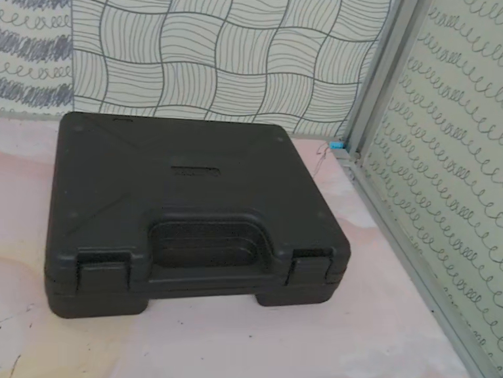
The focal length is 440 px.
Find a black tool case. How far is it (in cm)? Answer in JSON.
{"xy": [188, 206], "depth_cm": 34.9}
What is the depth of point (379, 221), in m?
0.518
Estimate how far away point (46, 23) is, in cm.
49.1
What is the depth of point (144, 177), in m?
0.366
